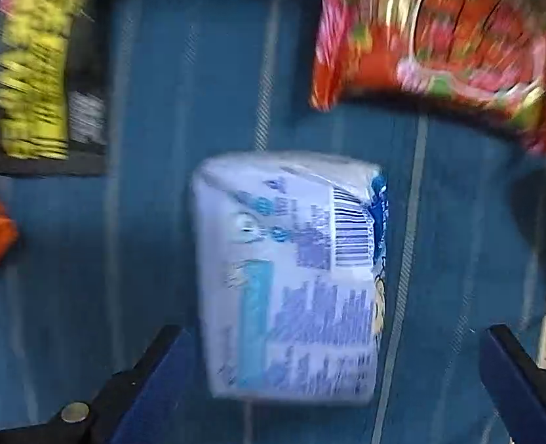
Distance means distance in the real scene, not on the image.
**Next, the distance between the spot at pixel (482, 69) and the spot at pixel (217, 138).**
Approximately 12.6cm.

**So how far away from us is the spot at pixel (487, 128) in this picture?**
Somewhere near 17.4cm.

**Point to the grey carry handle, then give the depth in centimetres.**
I can't find the grey carry handle in this picture.

**Give a pixel on a blue striped cloth, and its distance along the optical axis in centimetres.**
(175, 46), 17.9cm

